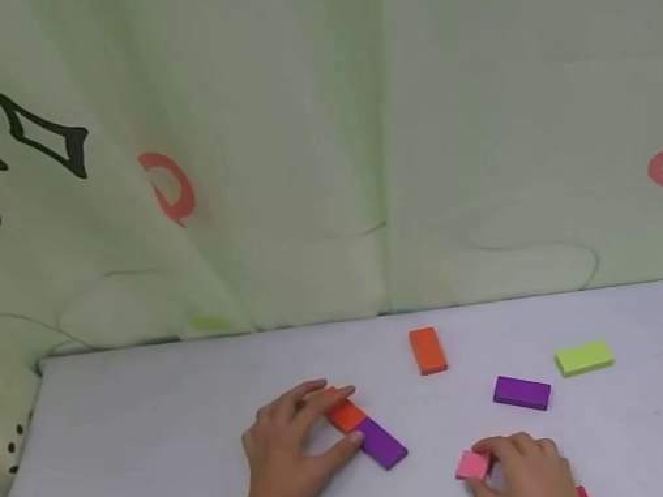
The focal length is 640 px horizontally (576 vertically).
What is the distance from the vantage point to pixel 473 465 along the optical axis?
60.1cm

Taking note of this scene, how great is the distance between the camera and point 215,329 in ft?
2.55

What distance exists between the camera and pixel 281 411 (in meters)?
0.67

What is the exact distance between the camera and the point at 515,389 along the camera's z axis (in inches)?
25.82

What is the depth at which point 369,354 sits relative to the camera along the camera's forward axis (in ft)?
2.41

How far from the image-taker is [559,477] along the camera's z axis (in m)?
0.54

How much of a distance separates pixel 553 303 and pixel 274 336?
0.34 metres

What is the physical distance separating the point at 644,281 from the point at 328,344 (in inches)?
15.68

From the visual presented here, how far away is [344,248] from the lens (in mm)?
689

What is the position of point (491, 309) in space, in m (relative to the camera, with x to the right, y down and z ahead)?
(0.193, 0.081, 0.753)

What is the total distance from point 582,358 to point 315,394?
11.86 inches

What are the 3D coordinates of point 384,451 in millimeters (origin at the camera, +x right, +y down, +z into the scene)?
(52, 233, 638)

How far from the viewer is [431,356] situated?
2.303 ft

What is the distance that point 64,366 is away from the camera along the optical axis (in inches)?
31.41

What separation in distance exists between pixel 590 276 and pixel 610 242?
6.0 centimetres

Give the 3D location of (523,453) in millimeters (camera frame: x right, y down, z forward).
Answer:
(177, 213, 557)
